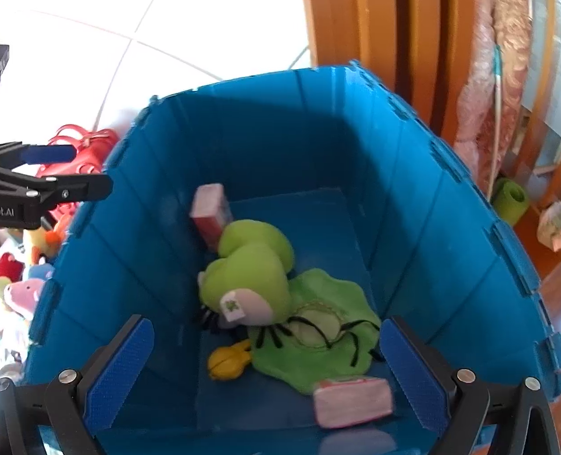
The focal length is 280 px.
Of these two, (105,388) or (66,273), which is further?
(66,273)

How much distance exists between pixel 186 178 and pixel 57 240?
0.44 metres

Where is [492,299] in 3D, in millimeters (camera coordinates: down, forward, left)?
(55, 167, -171)

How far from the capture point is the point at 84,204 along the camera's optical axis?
0.25 m

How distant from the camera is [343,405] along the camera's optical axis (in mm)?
252

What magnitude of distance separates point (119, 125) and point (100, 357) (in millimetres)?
812

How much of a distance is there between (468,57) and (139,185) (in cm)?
90.8

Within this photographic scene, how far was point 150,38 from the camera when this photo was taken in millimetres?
528

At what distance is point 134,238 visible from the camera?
32.6 cm

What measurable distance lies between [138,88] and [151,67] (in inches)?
2.87

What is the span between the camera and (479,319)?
0.594ft

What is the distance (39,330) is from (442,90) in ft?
3.23

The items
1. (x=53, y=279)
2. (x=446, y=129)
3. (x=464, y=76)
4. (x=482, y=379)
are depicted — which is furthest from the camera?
(x=446, y=129)

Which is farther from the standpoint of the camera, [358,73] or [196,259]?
[196,259]

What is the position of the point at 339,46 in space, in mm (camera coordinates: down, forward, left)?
(-443, 555, -148)

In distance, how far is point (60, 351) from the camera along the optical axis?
0.542 feet

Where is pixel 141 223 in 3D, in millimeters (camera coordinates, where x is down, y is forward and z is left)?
(-6, 347, 193)

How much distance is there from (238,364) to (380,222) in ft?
1.01

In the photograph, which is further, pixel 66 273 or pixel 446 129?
pixel 446 129

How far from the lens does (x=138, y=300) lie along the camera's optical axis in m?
0.31

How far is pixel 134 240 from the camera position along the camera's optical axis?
32.5 cm

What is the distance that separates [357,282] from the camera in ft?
1.59

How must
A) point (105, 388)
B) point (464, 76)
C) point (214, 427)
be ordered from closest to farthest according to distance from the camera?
point (105, 388) → point (214, 427) → point (464, 76)
